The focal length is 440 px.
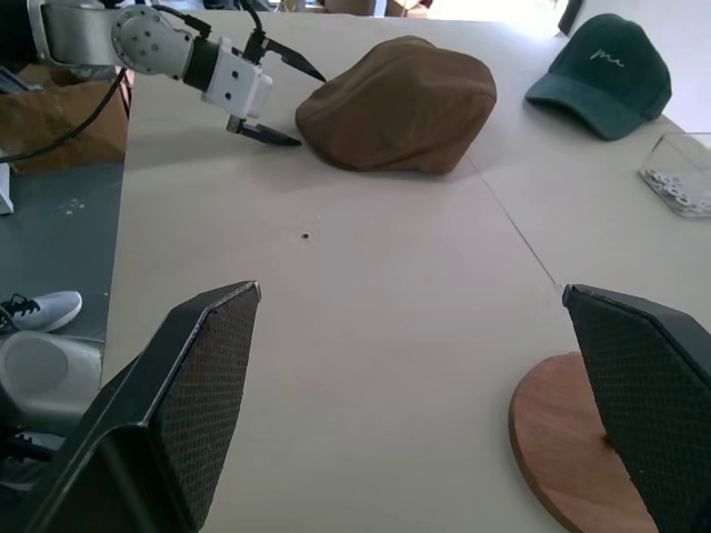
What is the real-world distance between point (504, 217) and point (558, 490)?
290 millimetres

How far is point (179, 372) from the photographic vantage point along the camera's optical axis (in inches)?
2.48

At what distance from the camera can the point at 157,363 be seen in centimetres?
6.4

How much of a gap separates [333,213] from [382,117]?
0.387 feet

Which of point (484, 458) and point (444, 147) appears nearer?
point (484, 458)

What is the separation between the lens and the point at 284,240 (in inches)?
16.51

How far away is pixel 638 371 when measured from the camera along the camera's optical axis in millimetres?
75

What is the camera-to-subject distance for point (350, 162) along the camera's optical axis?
1.587ft

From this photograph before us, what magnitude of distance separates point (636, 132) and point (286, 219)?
1.920 ft

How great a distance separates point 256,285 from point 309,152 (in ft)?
1.431

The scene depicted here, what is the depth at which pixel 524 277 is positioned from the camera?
0.430 meters

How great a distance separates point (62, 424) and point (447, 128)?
503 millimetres

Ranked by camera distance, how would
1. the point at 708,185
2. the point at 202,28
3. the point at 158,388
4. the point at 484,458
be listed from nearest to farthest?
the point at 158,388 → the point at 484,458 → the point at 202,28 → the point at 708,185

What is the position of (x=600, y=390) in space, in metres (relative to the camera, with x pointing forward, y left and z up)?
(0.088, -0.051, -0.026)

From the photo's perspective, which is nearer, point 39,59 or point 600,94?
point 39,59

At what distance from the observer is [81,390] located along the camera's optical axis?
17.97 inches

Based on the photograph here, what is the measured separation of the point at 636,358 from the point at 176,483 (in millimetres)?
77

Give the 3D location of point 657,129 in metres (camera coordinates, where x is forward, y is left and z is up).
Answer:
(0.689, -0.489, 0.215)

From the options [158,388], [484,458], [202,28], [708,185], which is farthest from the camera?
[708,185]

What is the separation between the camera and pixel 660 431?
0.070 m

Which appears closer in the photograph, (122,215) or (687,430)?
(687,430)

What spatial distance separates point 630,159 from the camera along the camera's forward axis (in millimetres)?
621

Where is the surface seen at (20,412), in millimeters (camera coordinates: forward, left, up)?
(406, 310, -140)
